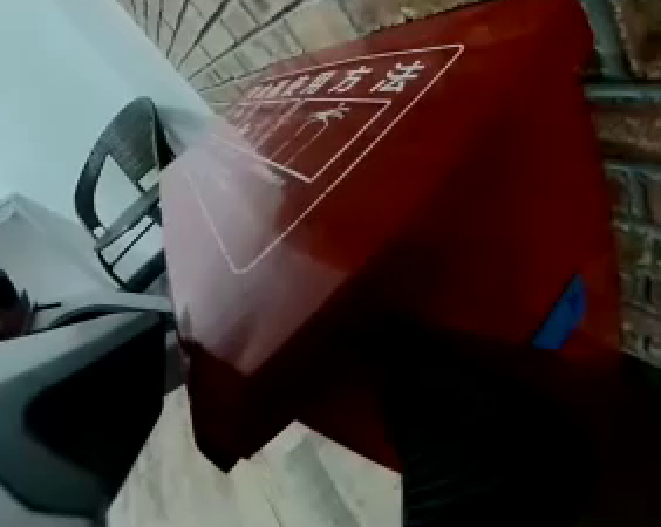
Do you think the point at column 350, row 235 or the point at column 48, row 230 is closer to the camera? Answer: The point at column 350, row 235
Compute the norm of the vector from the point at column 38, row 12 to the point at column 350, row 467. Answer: 68.1 in
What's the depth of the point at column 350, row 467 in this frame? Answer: 24.6 in
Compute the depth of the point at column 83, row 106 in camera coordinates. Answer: 43.2 in
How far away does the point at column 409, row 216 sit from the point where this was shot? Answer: 4.0 in
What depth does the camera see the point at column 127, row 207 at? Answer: 52.5 in
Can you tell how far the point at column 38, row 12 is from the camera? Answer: 33.3 in
